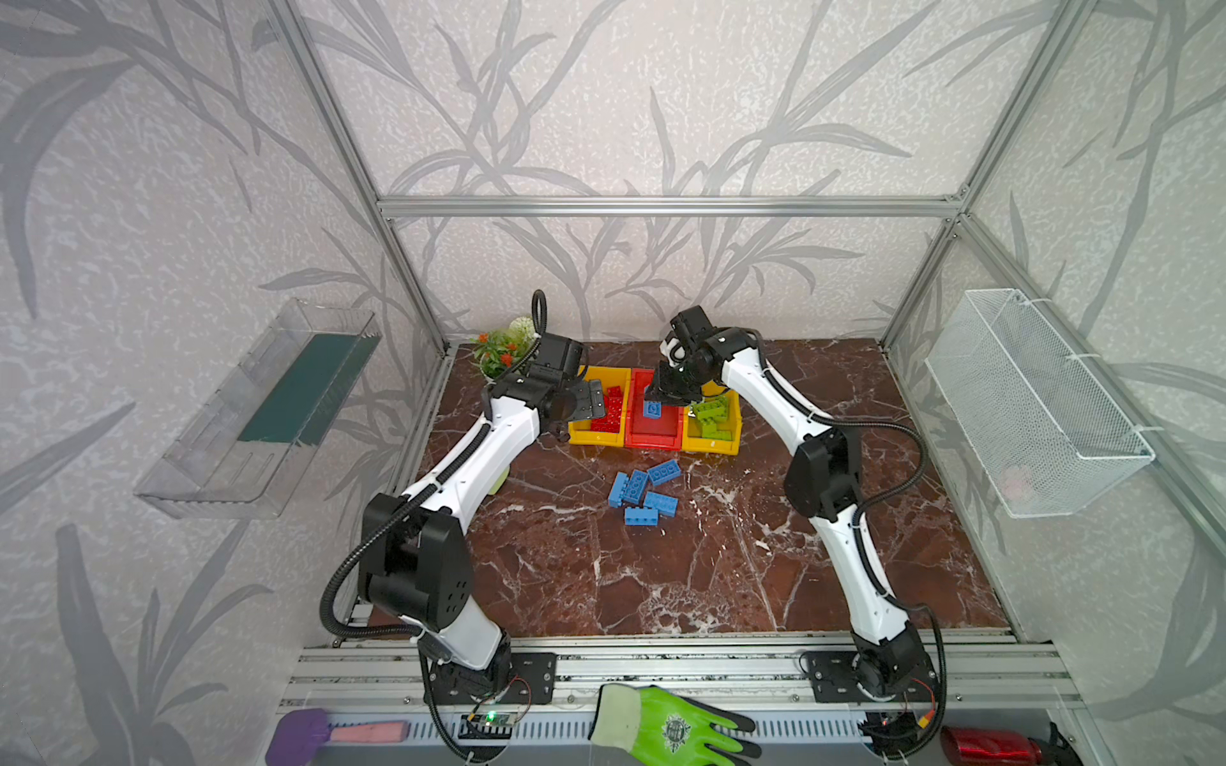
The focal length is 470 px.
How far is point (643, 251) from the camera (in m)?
1.071
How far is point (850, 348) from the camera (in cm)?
122.5
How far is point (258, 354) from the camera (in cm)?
69.3
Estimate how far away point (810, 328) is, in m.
1.255
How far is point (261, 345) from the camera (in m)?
0.693
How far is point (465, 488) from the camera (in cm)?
48.3
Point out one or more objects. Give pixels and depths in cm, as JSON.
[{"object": "blue lego brick", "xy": [641, 516], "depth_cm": 90.6}, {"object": "blue lego brick", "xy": [666, 505], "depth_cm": 93.2}, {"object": "blue lego brick", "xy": [620, 478], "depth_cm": 95.2}, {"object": "blue lego brick", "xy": [662, 473], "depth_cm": 96.6}, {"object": "green lego brick", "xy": [712, 431], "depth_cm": 102.8}, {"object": "blue lego brick tilted", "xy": [632, 491], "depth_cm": 94.4}]
